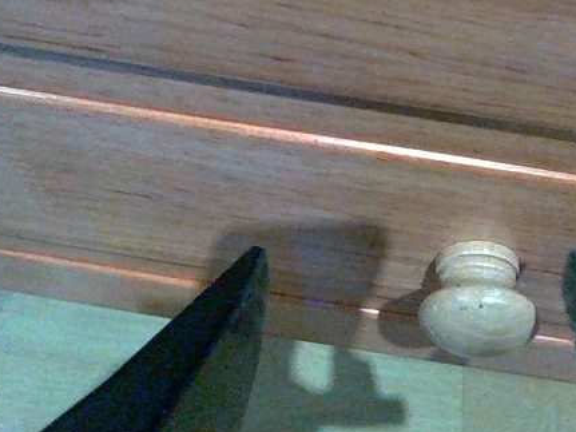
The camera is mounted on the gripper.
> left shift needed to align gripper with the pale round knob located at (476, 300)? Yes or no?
no
